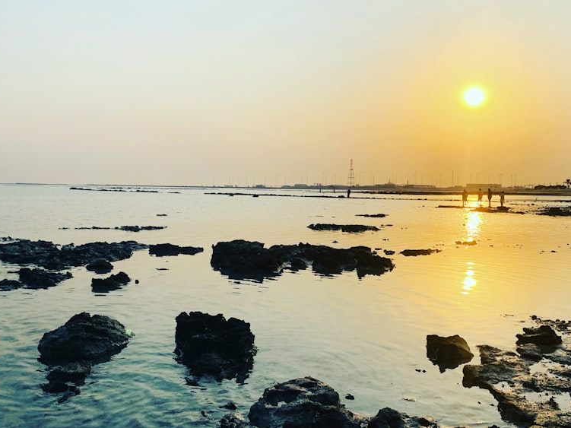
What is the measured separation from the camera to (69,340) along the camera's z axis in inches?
526

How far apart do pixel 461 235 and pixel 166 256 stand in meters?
29.7

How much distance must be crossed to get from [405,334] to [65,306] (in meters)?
13.0

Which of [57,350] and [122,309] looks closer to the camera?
[57,350]

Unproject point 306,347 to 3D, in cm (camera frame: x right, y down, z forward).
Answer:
(64, 397, 1414)

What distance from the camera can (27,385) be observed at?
11349 millimetres

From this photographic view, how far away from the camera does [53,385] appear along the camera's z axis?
1121 centimetres

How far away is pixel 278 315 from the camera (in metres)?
17.8

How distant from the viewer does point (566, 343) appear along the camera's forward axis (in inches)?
555

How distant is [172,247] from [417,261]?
17.3 metres

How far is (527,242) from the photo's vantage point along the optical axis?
41.1 metres

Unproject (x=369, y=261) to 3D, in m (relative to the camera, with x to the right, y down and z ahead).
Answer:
(5.20, 2.95, 29.07)

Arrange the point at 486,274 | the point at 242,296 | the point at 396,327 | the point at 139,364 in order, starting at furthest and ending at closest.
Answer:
the point at 486,274
the point at 242,296
the point at 396,327
the point at 139,364

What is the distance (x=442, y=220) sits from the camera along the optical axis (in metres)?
67.4

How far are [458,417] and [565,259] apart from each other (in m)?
26.2

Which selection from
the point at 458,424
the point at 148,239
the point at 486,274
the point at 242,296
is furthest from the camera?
the point at 148,239

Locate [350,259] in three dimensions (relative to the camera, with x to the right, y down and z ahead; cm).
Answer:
(411, 290, 2999)

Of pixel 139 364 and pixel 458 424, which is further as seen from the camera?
pixel 139 364

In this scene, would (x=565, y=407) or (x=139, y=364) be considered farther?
(x=139, y=364)

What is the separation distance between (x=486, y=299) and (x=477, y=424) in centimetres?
1165

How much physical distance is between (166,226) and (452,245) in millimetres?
32802

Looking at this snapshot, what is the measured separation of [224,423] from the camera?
9287 mm

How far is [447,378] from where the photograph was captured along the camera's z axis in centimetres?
1180
